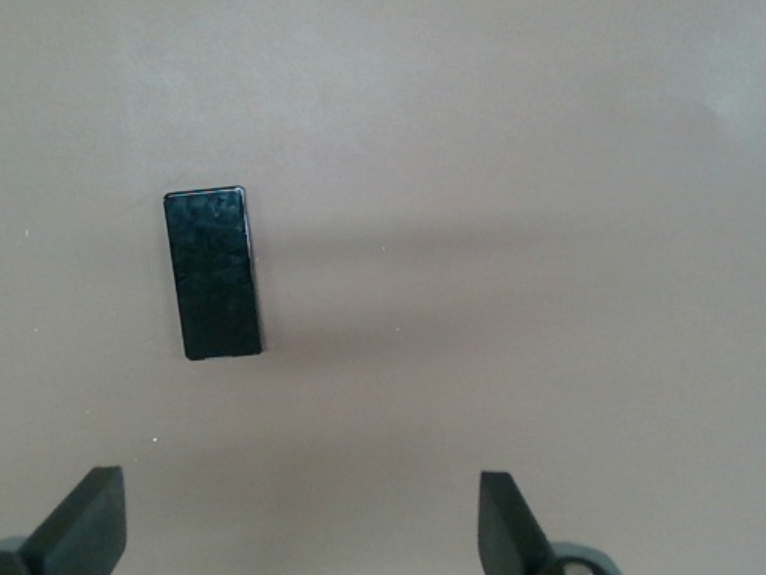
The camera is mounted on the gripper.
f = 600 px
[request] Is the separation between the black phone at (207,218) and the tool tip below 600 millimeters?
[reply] yep
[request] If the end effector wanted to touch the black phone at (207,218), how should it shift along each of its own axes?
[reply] left 112 millimeters, up 59 millimeters and forward 390 millimeters
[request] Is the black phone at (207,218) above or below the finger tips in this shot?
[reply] above
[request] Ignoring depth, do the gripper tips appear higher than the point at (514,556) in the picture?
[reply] yep
